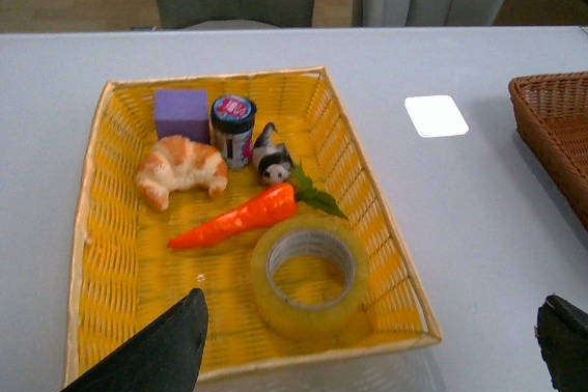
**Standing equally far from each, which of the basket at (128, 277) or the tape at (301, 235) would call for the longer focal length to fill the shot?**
The tape.

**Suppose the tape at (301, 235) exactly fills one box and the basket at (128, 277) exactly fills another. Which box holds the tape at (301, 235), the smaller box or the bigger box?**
The smaller box.

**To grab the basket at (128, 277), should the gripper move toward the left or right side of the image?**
Left.

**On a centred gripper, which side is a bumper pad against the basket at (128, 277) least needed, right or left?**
Right.

